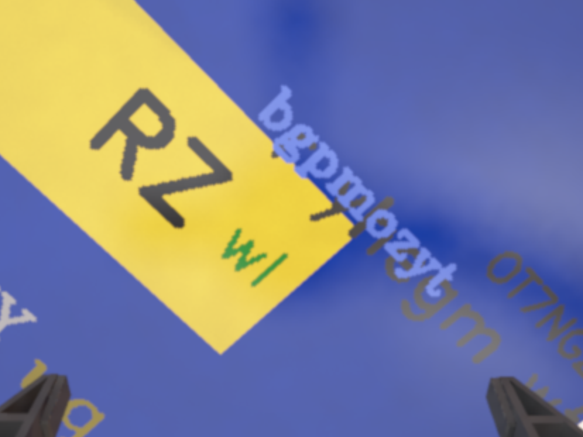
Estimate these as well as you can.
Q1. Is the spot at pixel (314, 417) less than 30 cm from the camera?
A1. Yes

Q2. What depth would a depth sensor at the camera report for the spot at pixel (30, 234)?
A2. Roughly 20.3 cm

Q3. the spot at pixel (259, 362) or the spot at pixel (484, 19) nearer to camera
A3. The spot at pixel (484, 19)

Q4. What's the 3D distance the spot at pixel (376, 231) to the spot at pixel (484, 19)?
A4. Roughly 6.9 cm

